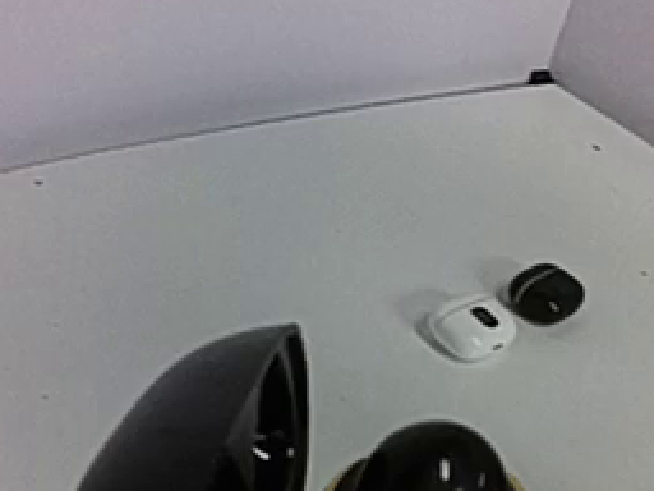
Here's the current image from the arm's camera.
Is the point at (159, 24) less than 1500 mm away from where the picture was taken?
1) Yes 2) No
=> 1
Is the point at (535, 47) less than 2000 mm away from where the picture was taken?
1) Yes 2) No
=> 1
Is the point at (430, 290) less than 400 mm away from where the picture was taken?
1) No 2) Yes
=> 1
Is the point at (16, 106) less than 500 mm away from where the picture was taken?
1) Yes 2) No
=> 2
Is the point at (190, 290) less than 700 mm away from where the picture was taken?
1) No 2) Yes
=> 2
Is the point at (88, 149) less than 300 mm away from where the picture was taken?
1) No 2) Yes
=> 1
